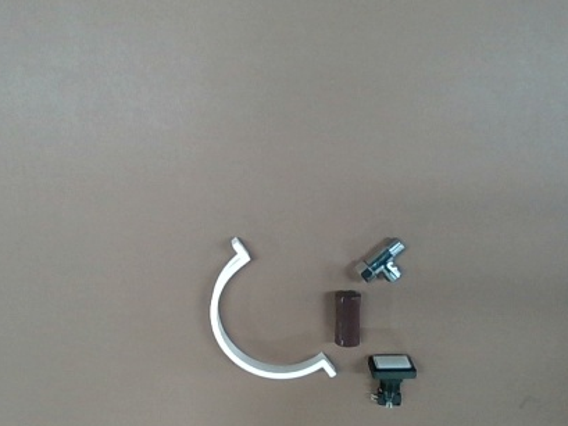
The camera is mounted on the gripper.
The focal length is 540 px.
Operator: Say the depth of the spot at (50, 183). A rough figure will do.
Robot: about 601 millimetres
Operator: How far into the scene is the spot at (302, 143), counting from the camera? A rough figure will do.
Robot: about 609 millimetres
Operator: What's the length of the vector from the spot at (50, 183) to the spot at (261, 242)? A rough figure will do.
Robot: about 250 millimetres
